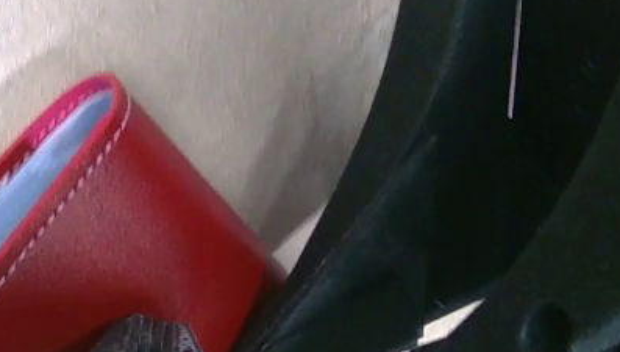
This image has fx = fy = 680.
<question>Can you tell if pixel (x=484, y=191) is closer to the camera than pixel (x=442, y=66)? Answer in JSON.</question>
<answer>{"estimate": false}</answer>
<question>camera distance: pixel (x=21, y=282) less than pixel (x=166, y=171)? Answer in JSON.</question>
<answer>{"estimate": true}</answer>
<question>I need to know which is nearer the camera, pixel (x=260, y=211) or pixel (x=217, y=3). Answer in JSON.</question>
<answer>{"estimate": "pixel (x=217, y=3)"}</answer>
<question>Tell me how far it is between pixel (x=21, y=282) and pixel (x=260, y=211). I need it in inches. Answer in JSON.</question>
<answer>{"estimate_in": 3.2}</answer>
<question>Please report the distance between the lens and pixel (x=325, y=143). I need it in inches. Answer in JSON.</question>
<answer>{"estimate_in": 8.1}</answer>
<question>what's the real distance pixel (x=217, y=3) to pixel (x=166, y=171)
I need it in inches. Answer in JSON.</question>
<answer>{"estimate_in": 1.9}</answer>
